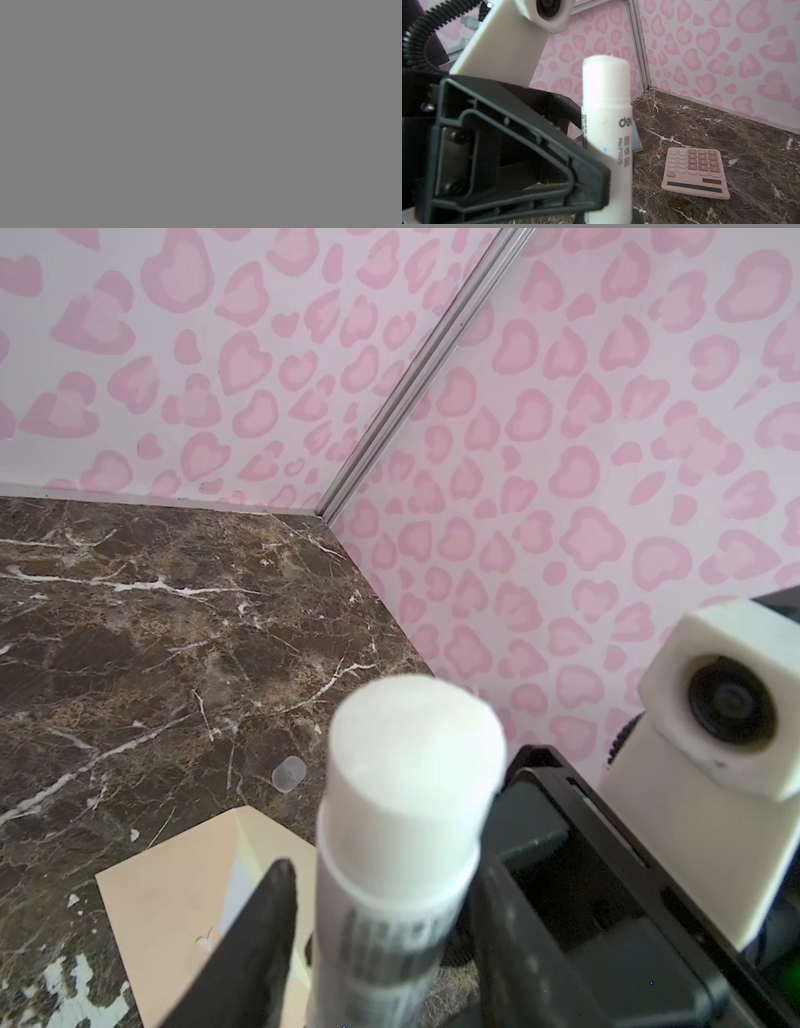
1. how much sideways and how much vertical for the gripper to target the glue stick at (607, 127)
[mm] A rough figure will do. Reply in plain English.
Approximately 1 mm right and 52 mm up.
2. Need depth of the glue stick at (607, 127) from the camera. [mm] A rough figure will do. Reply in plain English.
Somewhere near 68 mm.
